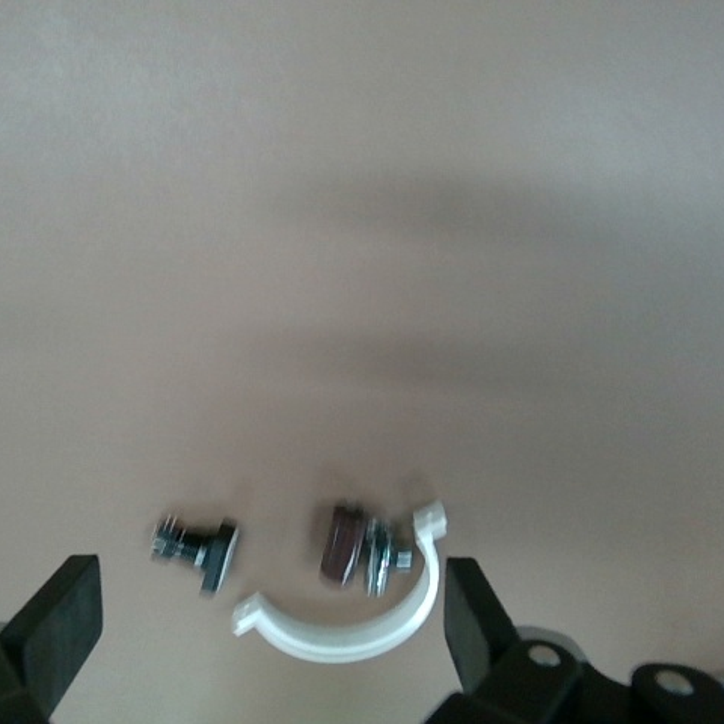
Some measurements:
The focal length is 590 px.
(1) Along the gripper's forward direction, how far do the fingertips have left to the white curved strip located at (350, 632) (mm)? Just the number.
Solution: 335
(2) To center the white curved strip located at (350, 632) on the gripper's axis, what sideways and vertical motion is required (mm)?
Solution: 46 to the right, 202 down
